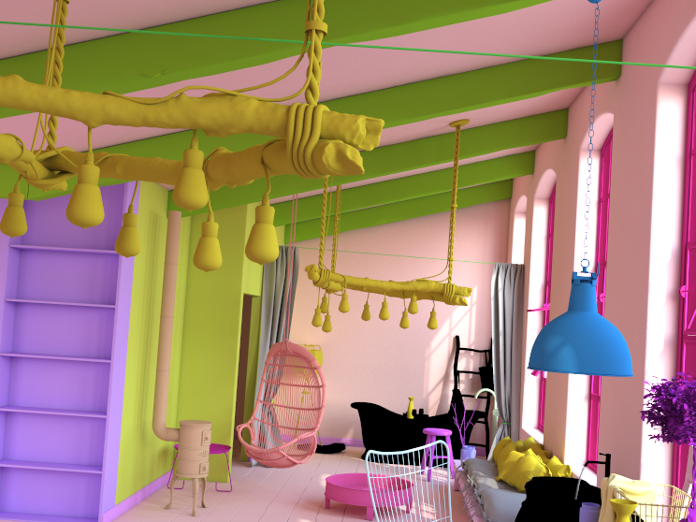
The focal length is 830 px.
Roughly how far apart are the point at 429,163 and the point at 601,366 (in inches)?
182

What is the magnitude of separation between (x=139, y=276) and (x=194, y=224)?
1.81 meters

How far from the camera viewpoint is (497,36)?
5633 mm

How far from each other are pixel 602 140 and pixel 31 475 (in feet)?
19.3

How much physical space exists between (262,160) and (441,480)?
8.22 m

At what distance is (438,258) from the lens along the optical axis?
1246cm

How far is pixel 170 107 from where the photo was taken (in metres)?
2.31

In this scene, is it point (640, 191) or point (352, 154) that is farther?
point (640, 191)

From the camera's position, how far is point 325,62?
17.9 feet

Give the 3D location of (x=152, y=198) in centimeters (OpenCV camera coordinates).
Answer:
(-186, -59, 795)

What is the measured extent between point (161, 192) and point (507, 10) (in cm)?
471

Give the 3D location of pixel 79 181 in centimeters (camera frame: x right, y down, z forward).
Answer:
(-74, -22, 231)

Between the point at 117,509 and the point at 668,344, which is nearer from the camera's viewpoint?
the point at 668,344

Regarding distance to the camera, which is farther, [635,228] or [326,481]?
[326,481]

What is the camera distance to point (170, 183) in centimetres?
319

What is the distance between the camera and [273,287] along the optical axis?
1064cm

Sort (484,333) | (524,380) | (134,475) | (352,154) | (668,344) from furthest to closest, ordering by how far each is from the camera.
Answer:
(484,333) → (524,380) → (134,475) → (668,344) → (352,154)

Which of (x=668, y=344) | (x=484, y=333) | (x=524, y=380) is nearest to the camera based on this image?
(x=668, y=344)

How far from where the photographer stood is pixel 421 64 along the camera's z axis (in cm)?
590

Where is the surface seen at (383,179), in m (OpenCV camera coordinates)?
(0.43, -1.01, 10.21)

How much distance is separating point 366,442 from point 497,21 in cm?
713

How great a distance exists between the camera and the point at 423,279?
7778mm

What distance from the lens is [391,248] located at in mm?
12512
